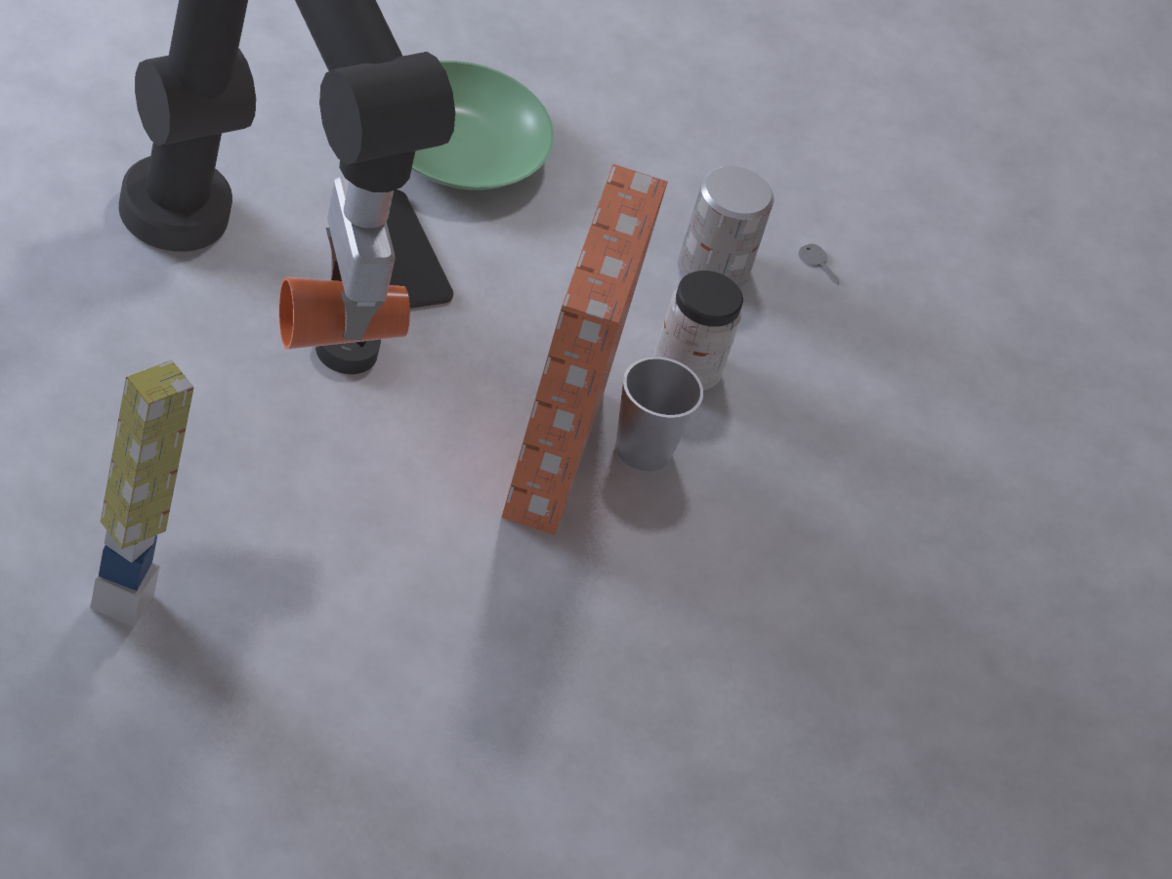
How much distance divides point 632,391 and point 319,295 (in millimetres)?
381

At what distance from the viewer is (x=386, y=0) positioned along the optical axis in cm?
430.9

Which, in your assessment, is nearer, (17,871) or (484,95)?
(17,871)

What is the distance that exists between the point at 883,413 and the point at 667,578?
13.21 inches

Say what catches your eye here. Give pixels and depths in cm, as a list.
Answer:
- cup [655, 411]: 394.9 cm

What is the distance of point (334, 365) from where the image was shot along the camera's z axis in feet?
12.901

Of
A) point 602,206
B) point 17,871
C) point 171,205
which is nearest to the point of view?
point 17,871

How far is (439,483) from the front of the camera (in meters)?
3.867

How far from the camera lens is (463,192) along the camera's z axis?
13.575ft

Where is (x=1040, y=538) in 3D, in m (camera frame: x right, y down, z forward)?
(0.440, 0.096, 3.978)

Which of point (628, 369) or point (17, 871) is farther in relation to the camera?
point (628, 369)

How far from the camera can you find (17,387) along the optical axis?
3841 millimetres

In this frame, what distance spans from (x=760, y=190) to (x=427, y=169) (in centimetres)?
34.2

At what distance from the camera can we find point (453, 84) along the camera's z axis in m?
4.215

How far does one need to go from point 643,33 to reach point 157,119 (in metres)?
0.669

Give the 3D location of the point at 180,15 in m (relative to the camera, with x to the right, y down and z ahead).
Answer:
(-0.377, -0.395, 3.824)

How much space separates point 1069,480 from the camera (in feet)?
13.252

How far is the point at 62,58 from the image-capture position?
13.618 ft
